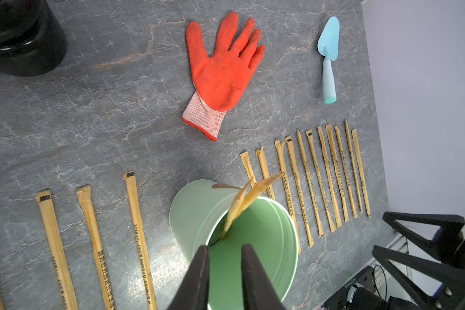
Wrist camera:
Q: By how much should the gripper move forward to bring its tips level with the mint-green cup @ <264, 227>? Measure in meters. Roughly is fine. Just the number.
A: 0.10
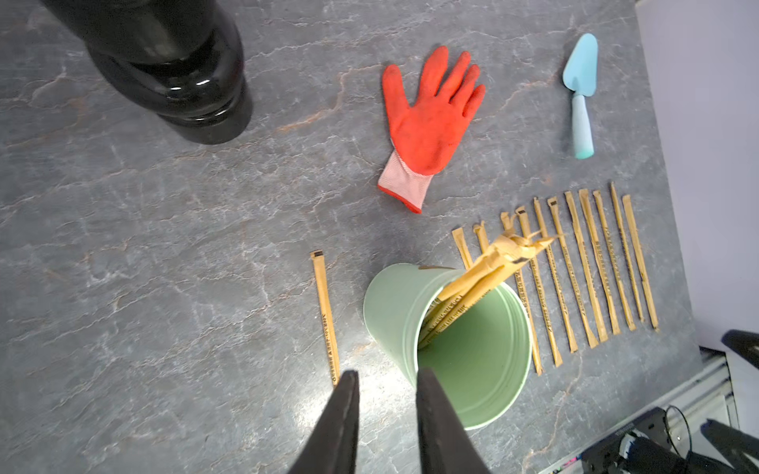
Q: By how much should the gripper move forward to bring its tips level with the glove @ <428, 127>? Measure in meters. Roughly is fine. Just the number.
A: 0.32
